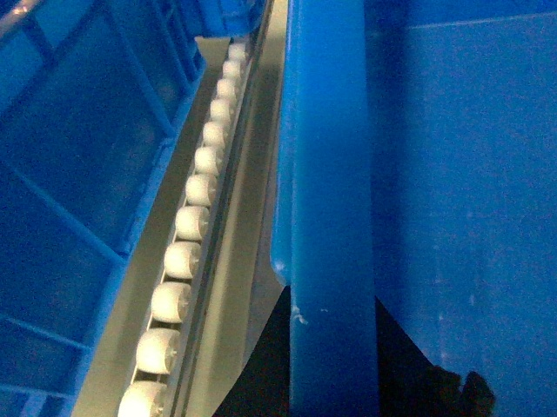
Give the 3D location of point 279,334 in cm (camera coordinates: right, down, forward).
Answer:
(-0.1, 2.6, 7.7)

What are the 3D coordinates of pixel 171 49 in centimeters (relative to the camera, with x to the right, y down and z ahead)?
(-11.4, -16.6, 34.8)

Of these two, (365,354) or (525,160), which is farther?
(525,160)

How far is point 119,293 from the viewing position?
12.15 inches

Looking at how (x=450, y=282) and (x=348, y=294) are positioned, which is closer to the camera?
(x=348, y=294)

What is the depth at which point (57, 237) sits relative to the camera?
21.8 cm

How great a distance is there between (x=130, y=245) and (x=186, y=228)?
57 millimetres

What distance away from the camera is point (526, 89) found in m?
0.248

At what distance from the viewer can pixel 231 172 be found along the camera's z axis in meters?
0.372

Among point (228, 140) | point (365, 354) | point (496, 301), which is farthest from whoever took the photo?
point (228, 140)

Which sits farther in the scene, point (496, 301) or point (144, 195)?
point (144, 195)

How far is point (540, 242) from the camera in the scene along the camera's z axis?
21.9cm

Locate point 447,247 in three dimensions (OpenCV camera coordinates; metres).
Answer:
(0.101, 0.020, 0.219)

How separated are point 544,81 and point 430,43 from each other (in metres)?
0.086

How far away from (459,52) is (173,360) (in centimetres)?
31.4

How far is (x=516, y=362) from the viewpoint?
0.197 meters

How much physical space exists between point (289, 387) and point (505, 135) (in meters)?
0.245

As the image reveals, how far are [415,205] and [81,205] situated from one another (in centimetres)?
22.5

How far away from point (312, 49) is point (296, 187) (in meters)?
0.033

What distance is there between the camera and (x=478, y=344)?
20.3 centimetres

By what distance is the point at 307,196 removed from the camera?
0.070 m

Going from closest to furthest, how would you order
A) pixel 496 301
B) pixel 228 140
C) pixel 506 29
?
pixel 496 301, pixel 506 29, pixel 228 140

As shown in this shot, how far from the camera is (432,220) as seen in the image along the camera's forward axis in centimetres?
22.5
